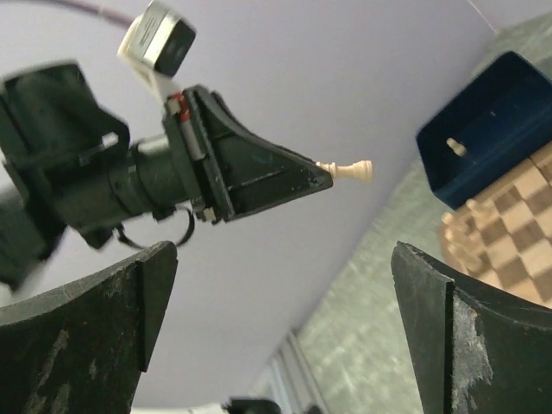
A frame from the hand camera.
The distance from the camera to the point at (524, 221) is 38 centimetres.
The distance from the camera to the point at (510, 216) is 40 centimetres.
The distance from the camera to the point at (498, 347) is 7 centimetres.
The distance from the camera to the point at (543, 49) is 54 centimetres.
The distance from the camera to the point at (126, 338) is 11 centimetres.
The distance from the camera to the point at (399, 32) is 67 centimetres.
